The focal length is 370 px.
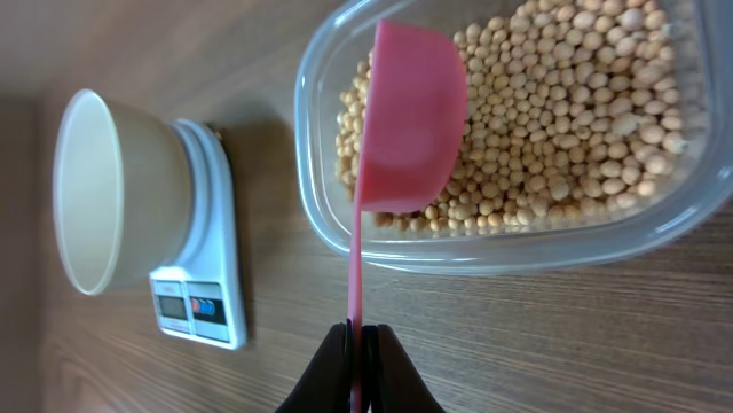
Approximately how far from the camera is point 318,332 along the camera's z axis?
0.277 meters

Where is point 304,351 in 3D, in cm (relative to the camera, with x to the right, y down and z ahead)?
(-4.6, 11.3, 28.8)

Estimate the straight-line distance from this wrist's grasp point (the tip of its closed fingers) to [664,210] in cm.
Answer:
9.0

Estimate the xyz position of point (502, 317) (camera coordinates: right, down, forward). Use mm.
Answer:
(73, 58, 193)

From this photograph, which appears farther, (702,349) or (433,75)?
(702,349)

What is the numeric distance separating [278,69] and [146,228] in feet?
0.533

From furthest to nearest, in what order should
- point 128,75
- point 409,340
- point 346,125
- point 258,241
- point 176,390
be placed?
1. point 128,75
2. point 176,390
3. point 258,241
4. point 409,340
5. point 346,125

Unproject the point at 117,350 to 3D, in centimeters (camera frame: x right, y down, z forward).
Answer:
(-36.2, 21.3, 54.2)

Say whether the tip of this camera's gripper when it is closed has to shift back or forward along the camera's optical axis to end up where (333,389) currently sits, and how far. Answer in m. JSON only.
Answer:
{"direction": "back", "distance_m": 0.033}

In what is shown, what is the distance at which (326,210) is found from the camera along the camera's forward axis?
0.176 metres

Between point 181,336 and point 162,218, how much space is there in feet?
0.540

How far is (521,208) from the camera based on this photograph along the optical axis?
15.4 centimetres

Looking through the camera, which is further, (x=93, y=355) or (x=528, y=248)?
(x=93, y=355)

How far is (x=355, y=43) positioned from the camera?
0.572 ft

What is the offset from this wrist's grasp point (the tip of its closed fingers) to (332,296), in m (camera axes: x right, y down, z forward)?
(-0.021, 0.031, 0.174)

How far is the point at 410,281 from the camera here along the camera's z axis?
0.749 feet

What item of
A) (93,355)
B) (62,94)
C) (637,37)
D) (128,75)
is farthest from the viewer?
(62,94)

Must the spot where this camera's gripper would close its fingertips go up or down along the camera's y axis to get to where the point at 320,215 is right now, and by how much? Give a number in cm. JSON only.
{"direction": "up", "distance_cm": 3.1}

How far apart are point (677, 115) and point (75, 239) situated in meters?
0.450

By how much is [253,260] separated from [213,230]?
0.044 m

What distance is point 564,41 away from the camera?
0.149 metres

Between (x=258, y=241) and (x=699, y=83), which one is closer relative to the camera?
(x=699, y=83)

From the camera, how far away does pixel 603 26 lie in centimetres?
13.8

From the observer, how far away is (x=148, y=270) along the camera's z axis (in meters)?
0.304

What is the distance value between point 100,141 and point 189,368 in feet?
0.831

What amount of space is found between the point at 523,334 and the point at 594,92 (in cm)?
11.7

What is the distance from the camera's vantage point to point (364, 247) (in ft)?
0.537
